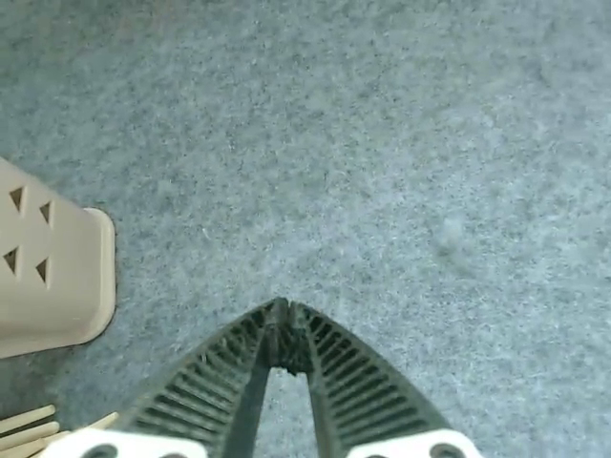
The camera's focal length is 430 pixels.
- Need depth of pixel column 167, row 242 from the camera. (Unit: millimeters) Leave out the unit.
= 225
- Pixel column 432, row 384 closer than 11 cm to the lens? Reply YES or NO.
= NO
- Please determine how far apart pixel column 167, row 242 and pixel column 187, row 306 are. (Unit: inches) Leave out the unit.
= 1.4
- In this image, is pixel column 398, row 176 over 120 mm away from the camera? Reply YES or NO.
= YES
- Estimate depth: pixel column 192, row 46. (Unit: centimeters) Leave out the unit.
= 26.9
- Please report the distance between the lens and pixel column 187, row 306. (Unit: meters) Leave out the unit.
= 0.211
